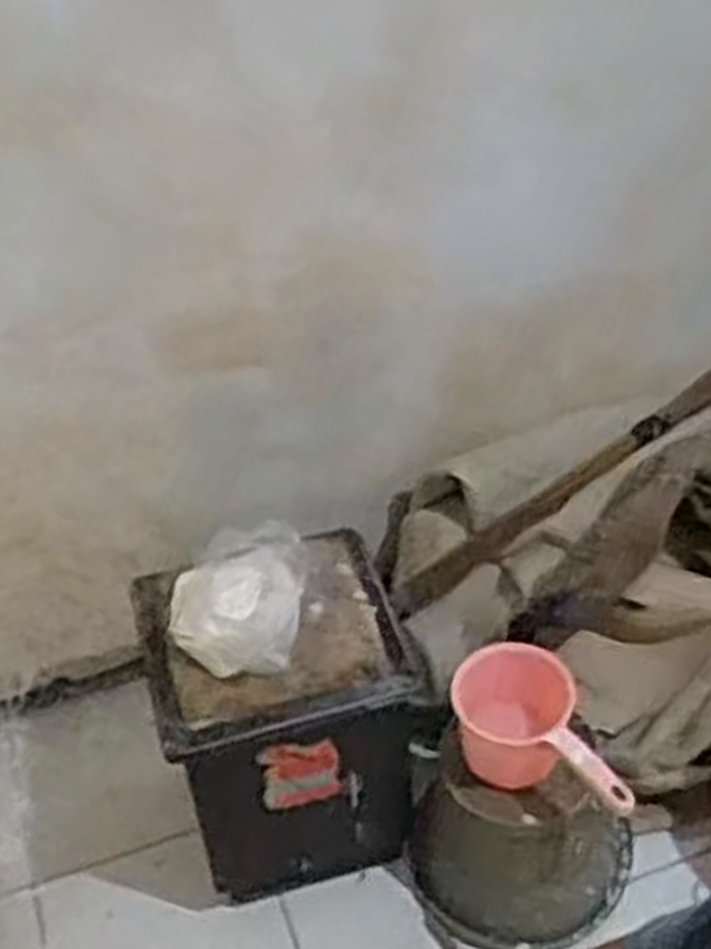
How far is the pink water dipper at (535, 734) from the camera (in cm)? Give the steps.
Edge pixels: (528, 643), (616, 814)
True size: about 22.4 cm
Size in pixels = sqrt((616 - 528)^2 + (814 - 643)^2) = 192 px
Focal length: about 1240 px
Distance from the camera = focal length * true size / size in pixels = 1240 * 22.4 / 192 = 144.7 cm
